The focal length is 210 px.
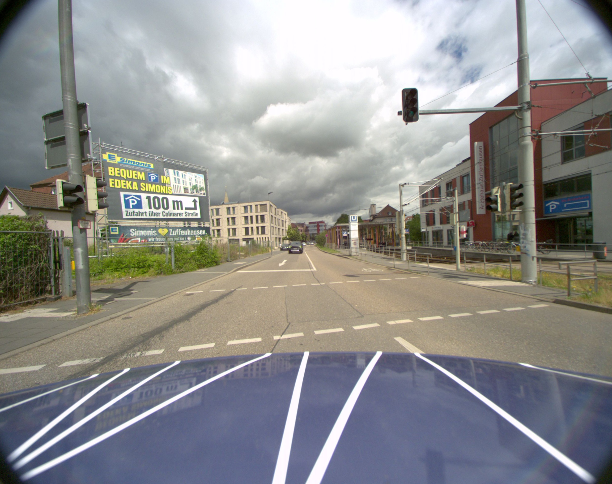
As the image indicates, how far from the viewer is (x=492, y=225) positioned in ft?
84.9

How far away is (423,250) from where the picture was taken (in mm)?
30570

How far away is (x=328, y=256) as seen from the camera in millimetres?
23847

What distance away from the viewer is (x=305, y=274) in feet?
37.1

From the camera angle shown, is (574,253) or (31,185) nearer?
(574,253)

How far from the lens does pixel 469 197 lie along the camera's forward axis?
30.6 meters

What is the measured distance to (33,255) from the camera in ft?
19.1

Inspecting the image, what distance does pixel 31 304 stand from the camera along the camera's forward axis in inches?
224

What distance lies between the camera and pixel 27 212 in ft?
56.1

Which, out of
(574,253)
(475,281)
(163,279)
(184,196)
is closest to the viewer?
(475,281)

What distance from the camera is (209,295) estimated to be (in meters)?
7.22

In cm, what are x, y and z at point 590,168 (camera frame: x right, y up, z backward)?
(2297, 616, -1744)

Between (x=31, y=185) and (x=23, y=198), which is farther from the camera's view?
(x=31, y=185)

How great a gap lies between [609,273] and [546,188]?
54.9 ft

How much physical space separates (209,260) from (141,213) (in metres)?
5.01

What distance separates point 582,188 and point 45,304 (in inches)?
1310

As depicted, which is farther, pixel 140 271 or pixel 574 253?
pixel 574 253

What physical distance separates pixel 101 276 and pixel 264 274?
26.9 feet

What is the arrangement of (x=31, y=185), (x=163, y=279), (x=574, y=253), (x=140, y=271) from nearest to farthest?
(x=163, y=279)
(x=140, y=271)
(x=574, y=253)
(x=31, y=185)

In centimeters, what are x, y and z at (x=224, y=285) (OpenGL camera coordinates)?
(-336, -167, -874)

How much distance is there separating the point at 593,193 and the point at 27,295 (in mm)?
33005

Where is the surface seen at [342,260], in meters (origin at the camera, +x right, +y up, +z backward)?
(3.06, -1.40, -18.68)

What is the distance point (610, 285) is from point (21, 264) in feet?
55.9
